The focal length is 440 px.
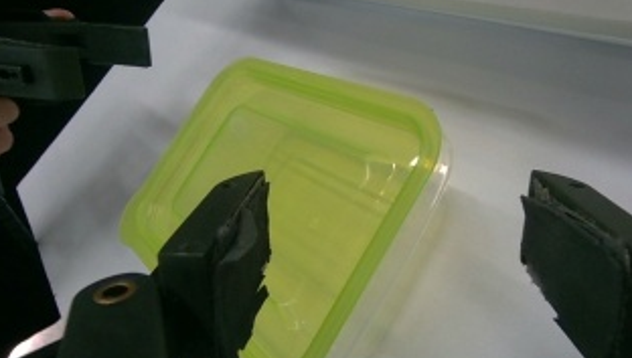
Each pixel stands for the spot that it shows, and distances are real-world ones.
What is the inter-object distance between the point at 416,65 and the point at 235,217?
173 mm

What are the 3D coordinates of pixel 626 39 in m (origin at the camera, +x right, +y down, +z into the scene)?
(0.119, -0.054, 0.156)

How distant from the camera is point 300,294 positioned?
0.210m

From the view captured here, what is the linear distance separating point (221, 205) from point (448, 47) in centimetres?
17.4

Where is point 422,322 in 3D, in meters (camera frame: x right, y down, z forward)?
(0.042, 0.057, 0.170)

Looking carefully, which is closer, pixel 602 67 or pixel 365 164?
pixel 602 67

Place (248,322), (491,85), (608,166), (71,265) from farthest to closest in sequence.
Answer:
(71,265) → (491,85) → (608,166) → (248,322)

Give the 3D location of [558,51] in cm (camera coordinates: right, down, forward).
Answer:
(10.5, -5.6, 18.1)

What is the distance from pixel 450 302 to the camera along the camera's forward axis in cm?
16.5

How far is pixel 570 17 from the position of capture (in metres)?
0.168

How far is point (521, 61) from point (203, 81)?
247 millimetres

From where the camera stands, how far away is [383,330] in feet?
0.587

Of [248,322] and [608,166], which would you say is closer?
[248,322]

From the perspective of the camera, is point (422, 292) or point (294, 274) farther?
point (294, 274)

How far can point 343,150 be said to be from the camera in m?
0.230

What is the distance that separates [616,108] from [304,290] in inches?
6.02

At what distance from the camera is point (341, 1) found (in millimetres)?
293

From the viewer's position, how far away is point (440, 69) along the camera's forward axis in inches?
8.57

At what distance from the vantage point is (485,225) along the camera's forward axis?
16.9 centimetres

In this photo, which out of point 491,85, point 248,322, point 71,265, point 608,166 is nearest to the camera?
point 248,322

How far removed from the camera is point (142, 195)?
235 mm

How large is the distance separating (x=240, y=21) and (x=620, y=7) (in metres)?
0.280
